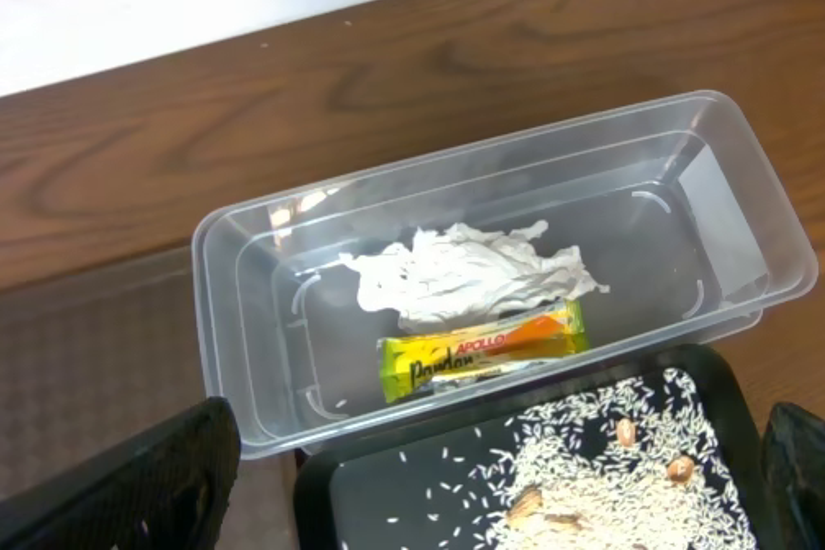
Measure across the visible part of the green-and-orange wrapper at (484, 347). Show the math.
Actual size ~ 13.3 cm
Endpoints: (382, 373), (581, 323)
Apparent size = sqrt((581 - 382)**2 + (373 - 323)**2) = 205 px
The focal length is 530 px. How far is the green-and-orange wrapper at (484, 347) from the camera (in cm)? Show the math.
Depth = focal length * actual size / apparent size = 530 * 13.3 / 205 = 34.4 cm
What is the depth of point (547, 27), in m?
0.468
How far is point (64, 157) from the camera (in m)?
0.412
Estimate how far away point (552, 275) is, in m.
0.359
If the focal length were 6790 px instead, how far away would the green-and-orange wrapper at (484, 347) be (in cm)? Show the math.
Depth = focal length * actual size / apparent size = 6790 * 13.3 / 205 = 440.5 cm
